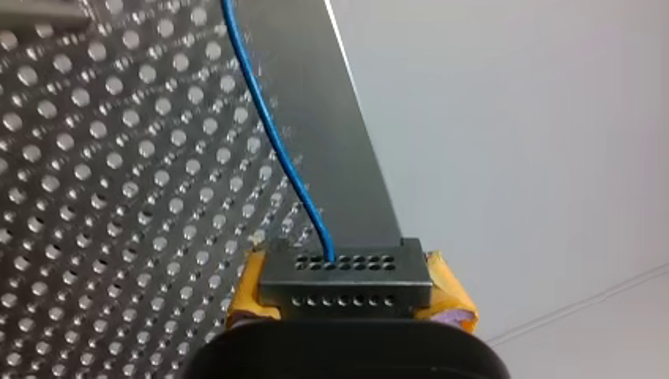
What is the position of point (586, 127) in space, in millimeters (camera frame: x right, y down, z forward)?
(185, -56, 353)

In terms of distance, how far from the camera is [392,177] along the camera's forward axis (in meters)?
0.326

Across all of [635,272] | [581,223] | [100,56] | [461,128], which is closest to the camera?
[100,56]

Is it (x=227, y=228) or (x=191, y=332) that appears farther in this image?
(x=191, y=332)

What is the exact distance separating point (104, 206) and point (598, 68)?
13.81 inches

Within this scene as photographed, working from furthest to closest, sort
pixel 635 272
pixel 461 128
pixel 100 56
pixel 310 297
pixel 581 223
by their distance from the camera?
pixel 635 272 > pixel 581 223 > pixel 461 128 > pixel 100 56 > pixel 310 297

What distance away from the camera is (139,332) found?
32.6 centimetres

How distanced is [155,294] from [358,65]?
0.660 feet

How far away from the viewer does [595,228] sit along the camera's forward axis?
382 millimetres

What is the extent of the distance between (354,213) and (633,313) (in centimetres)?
27.4

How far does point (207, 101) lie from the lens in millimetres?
286

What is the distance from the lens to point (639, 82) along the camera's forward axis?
0.363m

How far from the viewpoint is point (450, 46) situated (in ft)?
1.009

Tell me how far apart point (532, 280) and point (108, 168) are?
31.8 cm

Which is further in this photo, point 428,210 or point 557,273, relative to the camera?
point 557,273

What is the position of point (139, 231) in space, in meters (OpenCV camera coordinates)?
(-0.125, 0.018, 0.303)

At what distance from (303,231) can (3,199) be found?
181 mm

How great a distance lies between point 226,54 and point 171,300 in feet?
0.545

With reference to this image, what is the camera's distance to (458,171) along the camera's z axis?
33.5 centimetres

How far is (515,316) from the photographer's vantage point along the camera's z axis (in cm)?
38.5

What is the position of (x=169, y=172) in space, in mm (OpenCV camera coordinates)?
(-104, -19, 295)

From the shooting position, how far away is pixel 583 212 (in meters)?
0.374
